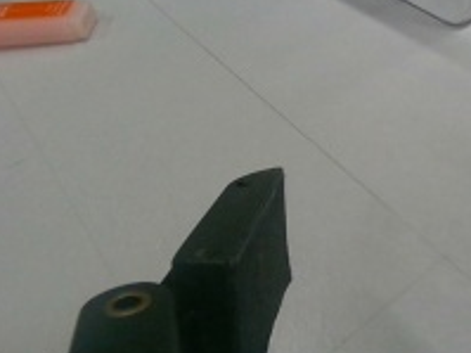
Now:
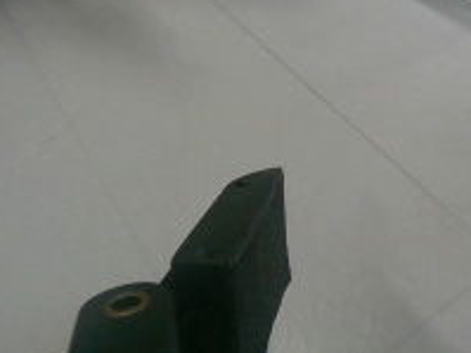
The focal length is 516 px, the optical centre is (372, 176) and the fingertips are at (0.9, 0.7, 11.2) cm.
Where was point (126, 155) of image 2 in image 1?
[91, 173]
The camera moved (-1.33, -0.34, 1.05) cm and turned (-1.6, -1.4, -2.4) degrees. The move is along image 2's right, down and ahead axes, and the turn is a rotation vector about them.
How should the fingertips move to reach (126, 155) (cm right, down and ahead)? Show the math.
Same point in image 1: (91, 173)
Lens distortion: small, but the parallax is too slight for a reliable depth
Depth ≈ 20.9 cm
Right of the camera = (x − centre x) × depth / focal length = (126 − 372) × 20.9 / 516 = -10.0 cm
Down from the camera = (y − centre y) × depth / focal length = (155 − 176) × 20.9 / 516 = -0.9 cm
Offset = (right, down, depth) − fingertips = (-10.0, -0.9, 20.9) − (0.9, 0.7, 11.2) = (-10.9, -1.6, 9.7) cm
Is that point where the fingertips would close? no
